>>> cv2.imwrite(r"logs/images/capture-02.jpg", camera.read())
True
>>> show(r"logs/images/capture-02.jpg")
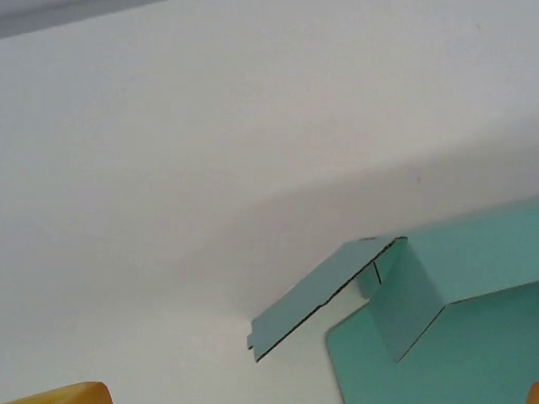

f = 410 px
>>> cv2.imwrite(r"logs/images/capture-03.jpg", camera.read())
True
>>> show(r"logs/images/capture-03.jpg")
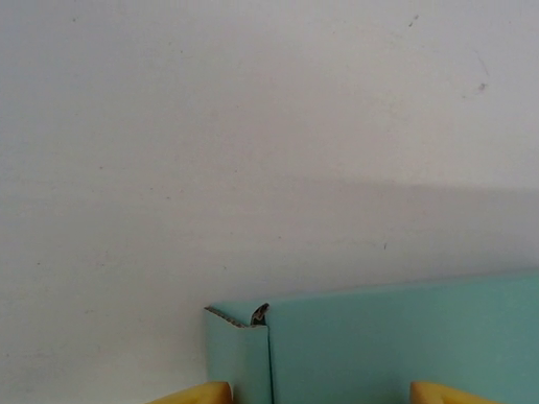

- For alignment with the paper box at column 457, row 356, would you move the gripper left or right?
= right
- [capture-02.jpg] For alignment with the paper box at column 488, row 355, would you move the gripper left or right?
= right
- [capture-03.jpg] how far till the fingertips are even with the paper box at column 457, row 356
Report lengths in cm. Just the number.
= 0.9
